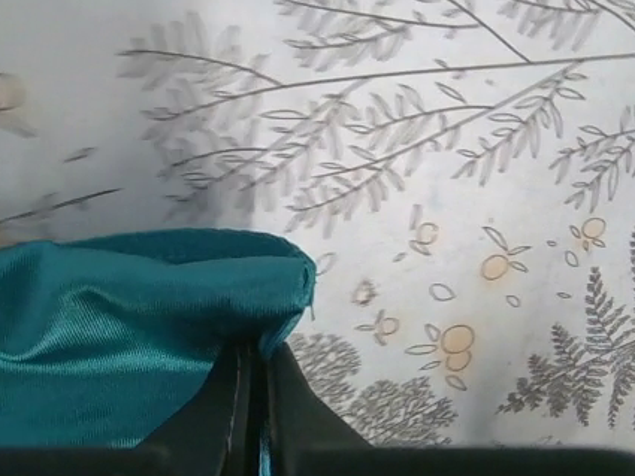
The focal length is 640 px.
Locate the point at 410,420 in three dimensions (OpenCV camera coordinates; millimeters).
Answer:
(28, 56, 199)

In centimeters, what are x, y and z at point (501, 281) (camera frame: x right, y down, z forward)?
(5.3, 1.3, 19.2)

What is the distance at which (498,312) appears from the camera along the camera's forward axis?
0.196 metres

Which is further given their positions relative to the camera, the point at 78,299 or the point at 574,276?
the point at 574,276

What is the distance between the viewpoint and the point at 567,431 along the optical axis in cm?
22.6

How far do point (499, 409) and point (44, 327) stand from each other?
146 mm

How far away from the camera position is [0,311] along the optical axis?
0.133 metres

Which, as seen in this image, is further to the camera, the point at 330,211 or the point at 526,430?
the point at 526,430

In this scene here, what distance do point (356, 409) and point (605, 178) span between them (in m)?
0.099

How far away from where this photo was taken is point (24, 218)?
0.139 metres

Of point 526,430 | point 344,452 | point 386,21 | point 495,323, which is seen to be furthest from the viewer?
point 526,430

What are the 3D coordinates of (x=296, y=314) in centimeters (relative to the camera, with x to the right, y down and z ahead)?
(-0.5, 1.7, 14.2)

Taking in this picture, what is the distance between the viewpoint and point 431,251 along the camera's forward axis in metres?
0.180

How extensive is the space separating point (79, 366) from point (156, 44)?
0.074 metres

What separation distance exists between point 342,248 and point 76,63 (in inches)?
3.09

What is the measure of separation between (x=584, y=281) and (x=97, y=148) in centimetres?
15.0

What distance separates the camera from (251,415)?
0.101m

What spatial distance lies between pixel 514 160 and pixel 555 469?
0.155m

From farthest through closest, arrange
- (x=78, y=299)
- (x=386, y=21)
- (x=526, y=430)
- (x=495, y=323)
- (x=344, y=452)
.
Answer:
(x=526, y=430) > (x=495, y=323) > (x=386, y=21) > (x=78, y=299) > (x=344, y=452)

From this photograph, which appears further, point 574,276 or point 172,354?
point 574,276

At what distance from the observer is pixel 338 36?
0.150 m

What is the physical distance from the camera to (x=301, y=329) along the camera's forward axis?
0.174 metres

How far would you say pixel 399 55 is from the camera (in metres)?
0.157
